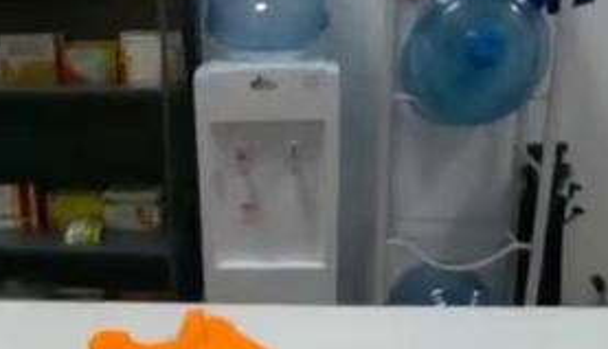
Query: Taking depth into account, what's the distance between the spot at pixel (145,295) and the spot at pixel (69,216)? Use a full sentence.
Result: Measured point to point, the spot at pixel (145,295) and the spot at pixel (69,216) are 1.0 feet apart.
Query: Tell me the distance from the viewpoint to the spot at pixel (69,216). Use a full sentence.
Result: The range from the camera to the spot at pixel (69,216) is 6.1 feet.
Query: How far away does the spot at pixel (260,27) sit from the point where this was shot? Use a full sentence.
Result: The range from the camera to the spot at pixel (260,27) is 5.1 feet.
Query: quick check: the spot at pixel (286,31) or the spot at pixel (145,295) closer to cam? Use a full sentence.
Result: Comparing the spot at pixel (286,31) with the spot at pixel (145,295), the nearer to the camera is the spot at pixel (286,31).
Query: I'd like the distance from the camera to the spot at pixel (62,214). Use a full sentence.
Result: From where the picture was taken, the spot at pixel (62,214) is about 6.1 feet away.
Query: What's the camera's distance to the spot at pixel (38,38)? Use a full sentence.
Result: The estimated depth of the spot at pixel (38,38) from the camera is 5.8 feet.
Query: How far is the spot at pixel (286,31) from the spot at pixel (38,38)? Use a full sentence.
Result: The 3D distance between the spot at pixel (286,31) and the spot at pixel (38,38) comes to 2.1 feet.
